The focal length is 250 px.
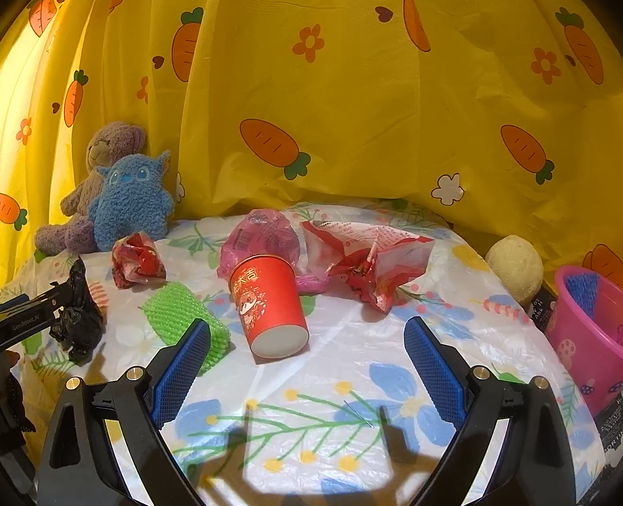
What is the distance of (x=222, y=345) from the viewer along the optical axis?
0.202 metres

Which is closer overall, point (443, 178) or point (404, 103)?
point (404, 103)

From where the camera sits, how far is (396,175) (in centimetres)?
39.3

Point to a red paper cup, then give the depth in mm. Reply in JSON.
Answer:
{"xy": [270, 306], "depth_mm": 194}

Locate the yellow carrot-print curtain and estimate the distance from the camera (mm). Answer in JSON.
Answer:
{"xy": [348, 113], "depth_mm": 362}

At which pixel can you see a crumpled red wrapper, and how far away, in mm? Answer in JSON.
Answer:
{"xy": [137, 260], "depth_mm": 269}

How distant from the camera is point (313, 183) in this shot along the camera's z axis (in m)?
0.477

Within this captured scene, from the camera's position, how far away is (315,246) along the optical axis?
0.302 metres

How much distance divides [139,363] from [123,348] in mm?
34

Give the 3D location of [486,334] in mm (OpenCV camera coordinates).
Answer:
(199, 91, 218)

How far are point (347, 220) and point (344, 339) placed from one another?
0.264 m

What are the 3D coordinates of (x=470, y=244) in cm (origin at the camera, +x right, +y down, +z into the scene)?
(35.3, -1.9, 47.2)

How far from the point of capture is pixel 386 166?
39.0 cm

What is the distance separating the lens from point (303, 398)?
172 millimetres

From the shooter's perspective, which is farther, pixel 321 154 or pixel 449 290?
pixel 321 154

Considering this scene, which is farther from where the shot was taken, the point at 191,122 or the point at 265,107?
the point at 265,107

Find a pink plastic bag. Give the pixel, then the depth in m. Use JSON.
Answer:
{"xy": [263, 237], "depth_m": 0.262}

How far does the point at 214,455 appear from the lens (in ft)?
0.395

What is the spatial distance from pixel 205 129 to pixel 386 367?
1.407ft

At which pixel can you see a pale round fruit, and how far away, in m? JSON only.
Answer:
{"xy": [515, 265], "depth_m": 0.334}

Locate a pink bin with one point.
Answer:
(593, 334)

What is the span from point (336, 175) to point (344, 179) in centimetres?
1.7

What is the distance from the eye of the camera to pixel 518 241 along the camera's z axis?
0.352 m
